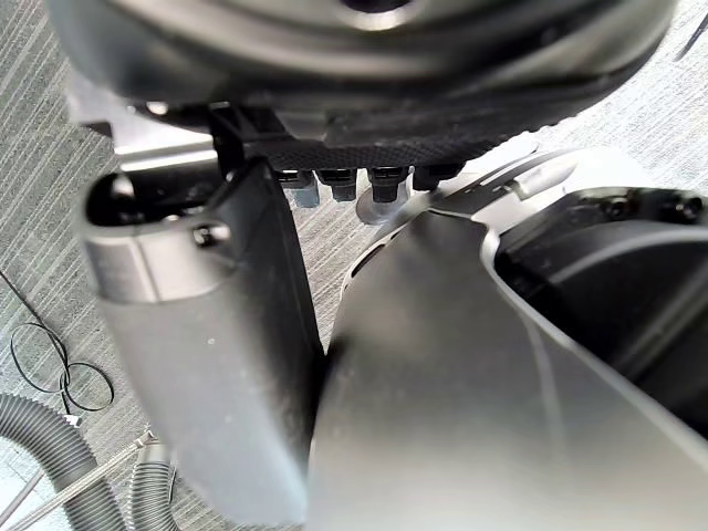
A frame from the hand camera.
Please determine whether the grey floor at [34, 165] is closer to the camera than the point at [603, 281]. no
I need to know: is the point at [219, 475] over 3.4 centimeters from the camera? yes
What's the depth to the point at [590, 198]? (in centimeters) 9.6 centimeters
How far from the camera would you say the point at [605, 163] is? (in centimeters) 13.2 centimeters
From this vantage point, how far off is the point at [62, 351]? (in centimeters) 83.7 centimeters
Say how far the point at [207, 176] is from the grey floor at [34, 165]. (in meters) 1.008 meters
